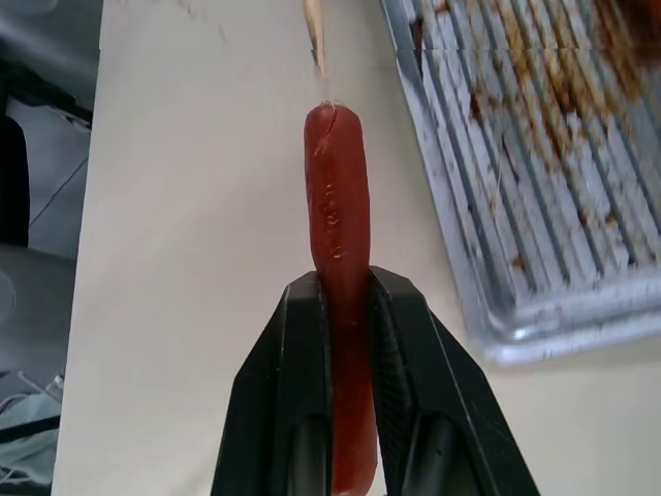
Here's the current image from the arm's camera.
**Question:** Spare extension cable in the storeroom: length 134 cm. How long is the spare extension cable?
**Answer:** The spare extension cable is 134 cm long.

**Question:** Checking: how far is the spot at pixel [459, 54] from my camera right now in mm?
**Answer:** 167

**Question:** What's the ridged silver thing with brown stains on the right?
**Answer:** A metal grill tray

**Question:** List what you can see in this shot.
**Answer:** A sausage on a wooden stick, black gripper fingers, a stained metal tray and a pale tabletop.

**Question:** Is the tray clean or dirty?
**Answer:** It's dirty, with brown greasy residue on its ridges.

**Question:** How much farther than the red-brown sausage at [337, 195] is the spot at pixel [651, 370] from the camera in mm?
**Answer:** 59

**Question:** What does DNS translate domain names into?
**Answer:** IP addresses

